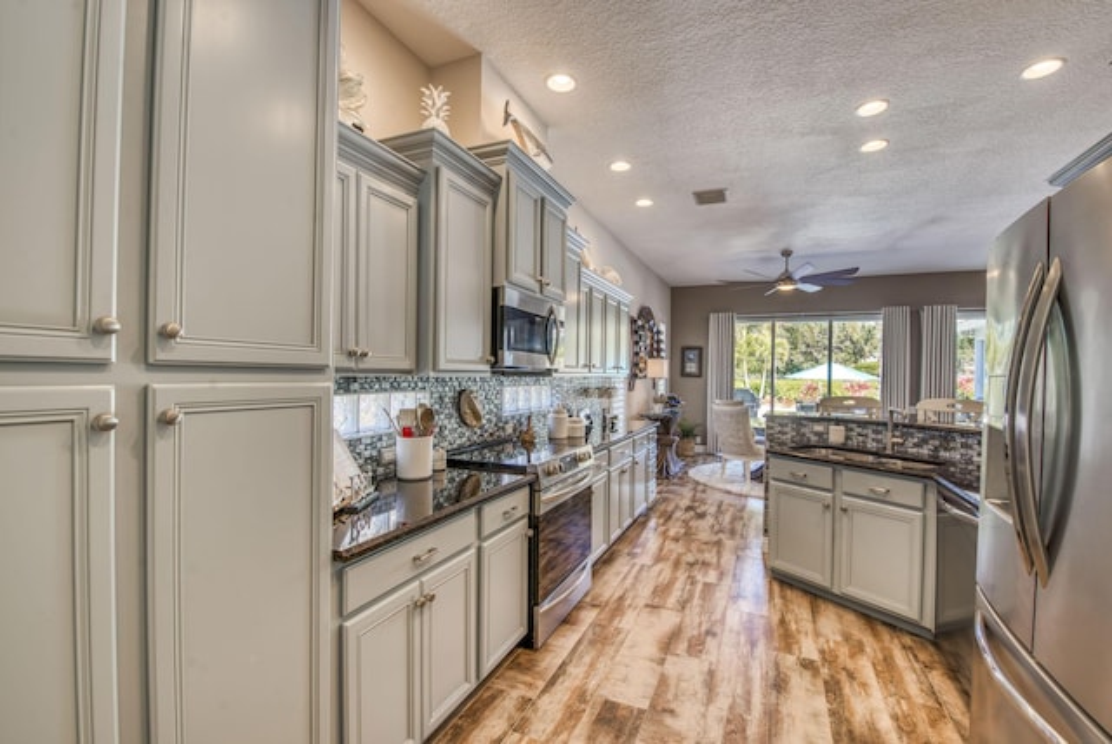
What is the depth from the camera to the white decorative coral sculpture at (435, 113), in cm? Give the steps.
Edges: (440, 85), (439, 131)
Actual size across the view ≈ 20.9 cm
Size in the image = √((440 - 439)² + (131 - 85)²) = 46 px
Focal length ≈ 500 px
Depth = focal length × actual size / size in the image = 500 × 20.9 / 46 = 227.2 cm
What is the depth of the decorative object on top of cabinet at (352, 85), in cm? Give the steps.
Edges: (341, 47), (341, 120)
Actual size across the view ≈ 27.3 cm
Size in the image = 120 - 47 = 73 px
Depth = focal length × actual size / size in the image = 500 × 27.3 / 73 = 187.0 cm
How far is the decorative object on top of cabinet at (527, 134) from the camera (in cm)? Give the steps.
Edges: (503, 108), (550, 169)
Actual size across the view ≈ 41.8 cm
Size in the image = √((550 - 503)² + (169 - 108)²) = 77 px
Depth = focal length × actual size / size in the image = 500 × 41.8 / 77 = 271.4 cm
